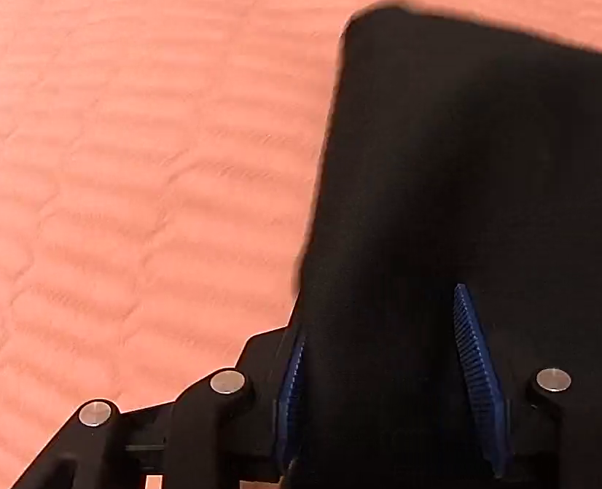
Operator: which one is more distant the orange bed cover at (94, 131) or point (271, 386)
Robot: The orange bed cover at (94, 131)
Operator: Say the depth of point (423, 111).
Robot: 154 mm
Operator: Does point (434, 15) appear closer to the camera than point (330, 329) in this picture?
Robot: No
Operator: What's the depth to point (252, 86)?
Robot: 205 mm
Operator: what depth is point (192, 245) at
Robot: 176 mm
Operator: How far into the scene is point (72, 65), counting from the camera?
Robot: 230 mm
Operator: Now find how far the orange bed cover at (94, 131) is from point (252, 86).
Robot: 84 mm
